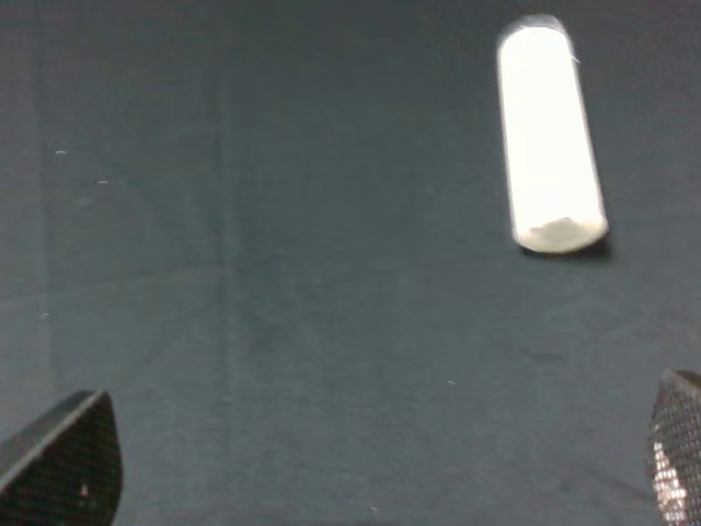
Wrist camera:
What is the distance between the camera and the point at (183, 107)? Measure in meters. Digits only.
0.486
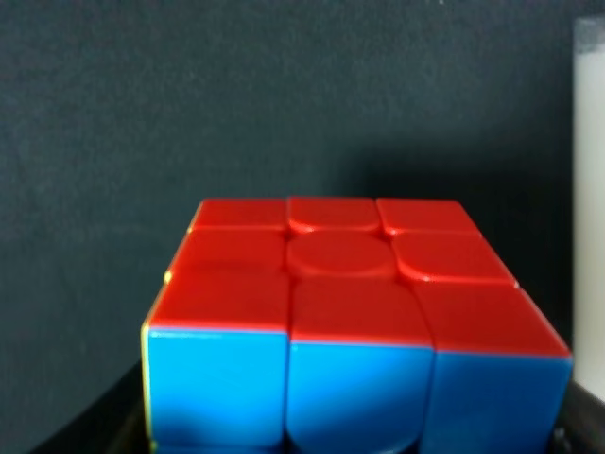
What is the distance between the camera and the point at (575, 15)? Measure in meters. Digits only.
0.232
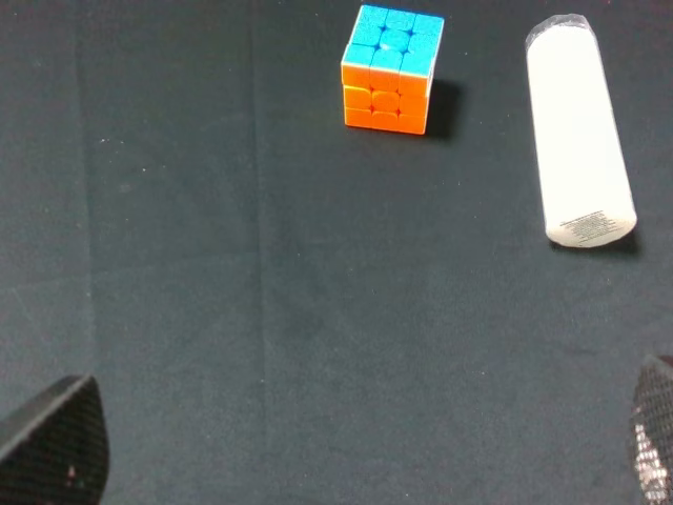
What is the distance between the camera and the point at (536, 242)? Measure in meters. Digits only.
0.415
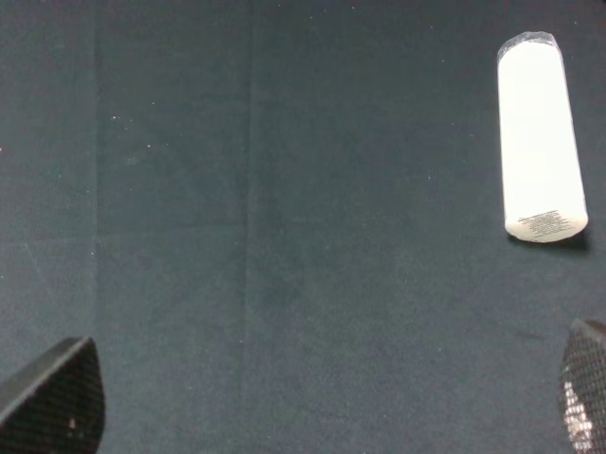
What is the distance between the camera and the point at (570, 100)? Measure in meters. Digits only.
0.478
